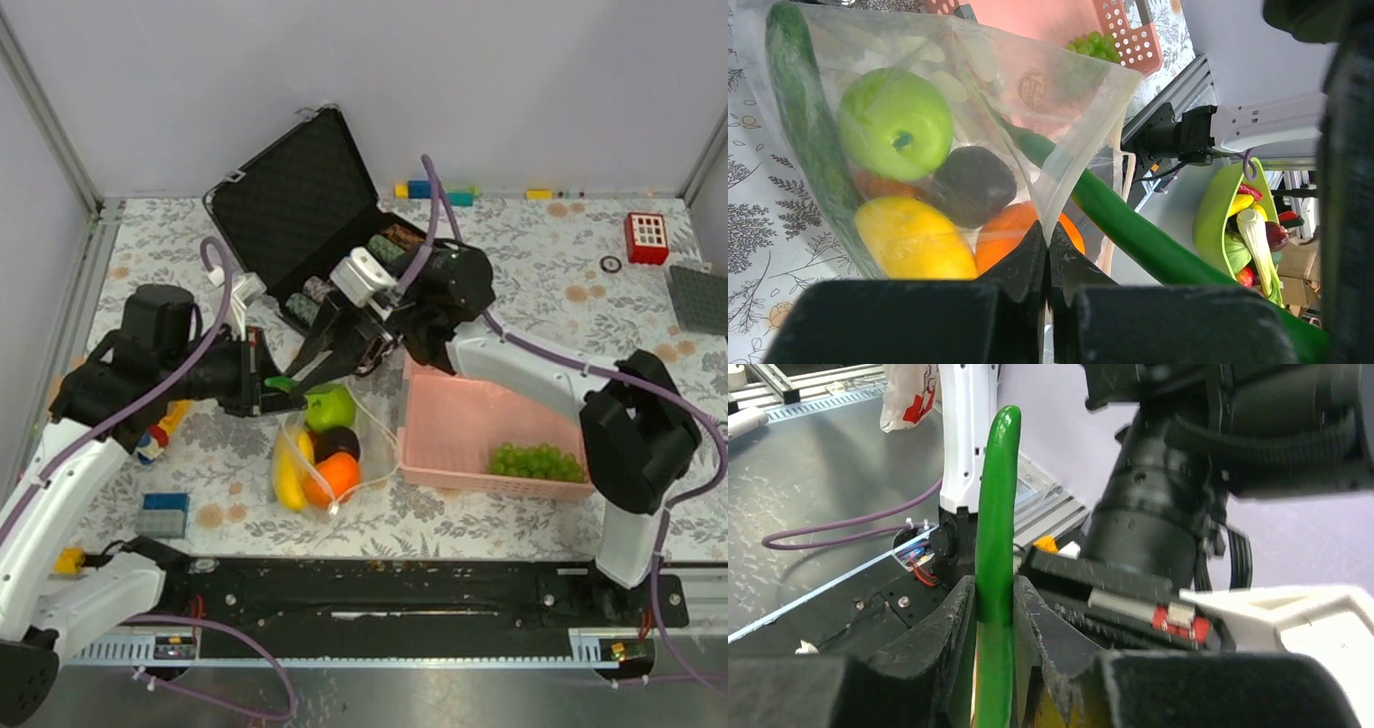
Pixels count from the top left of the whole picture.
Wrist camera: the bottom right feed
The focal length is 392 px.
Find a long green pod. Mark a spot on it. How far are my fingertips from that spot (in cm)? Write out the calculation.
Where the fingertips would meet: at (994, 582), depth ≈ 14.9 cm
Long green pod: at (998, 512), depth ≈ 12.8 cm
Forward = object depth - fingertip depth = 12.8 - 14.9 = -2.1 cm
Right of the fingertips ≈ 0.1 cm
Down from the fingertips ≈ -2.5 cm
Distance = sqrt(forward^2 + right^2 + down^2) = sqrt((-2.1)^2 + 0.1^2 + (-2.5)^2) = 3.3 cm
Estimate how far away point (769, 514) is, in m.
0.545
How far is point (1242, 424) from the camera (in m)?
0.158
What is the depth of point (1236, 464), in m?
0.164
